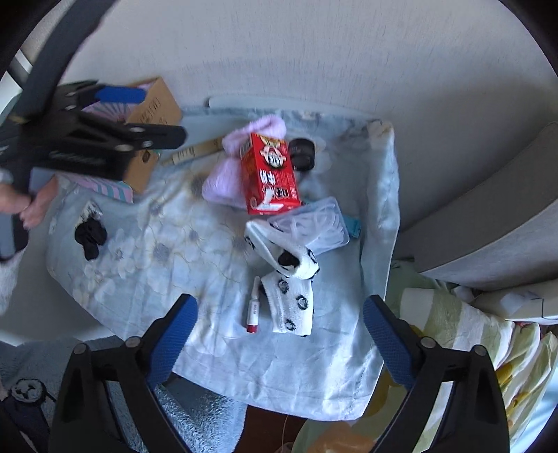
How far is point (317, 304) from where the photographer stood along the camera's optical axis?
0.814 feet

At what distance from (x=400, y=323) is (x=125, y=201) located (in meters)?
0.390

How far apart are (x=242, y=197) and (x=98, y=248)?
25.6cm

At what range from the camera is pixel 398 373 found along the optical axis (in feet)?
0.206

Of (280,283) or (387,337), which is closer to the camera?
(387,337)

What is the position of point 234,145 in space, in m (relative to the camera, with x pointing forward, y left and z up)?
(0.257, 0.056, 0.113)

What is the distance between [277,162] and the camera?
0.244 metres

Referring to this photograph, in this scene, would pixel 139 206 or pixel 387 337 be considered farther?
pixel 139 206

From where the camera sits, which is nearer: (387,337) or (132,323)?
(387,337)

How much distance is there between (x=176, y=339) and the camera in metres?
0.082

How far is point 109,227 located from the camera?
0.271m

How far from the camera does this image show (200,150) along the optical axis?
31.4cm

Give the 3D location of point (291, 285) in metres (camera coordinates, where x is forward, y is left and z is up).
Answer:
(0.224, -0.013, -0.056)

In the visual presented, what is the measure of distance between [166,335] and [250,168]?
20.1 cm

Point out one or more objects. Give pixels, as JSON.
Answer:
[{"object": "floral cloth", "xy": [146, 265]}]

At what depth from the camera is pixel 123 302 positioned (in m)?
0.238

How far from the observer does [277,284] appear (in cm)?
22.9

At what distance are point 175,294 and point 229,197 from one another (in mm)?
146
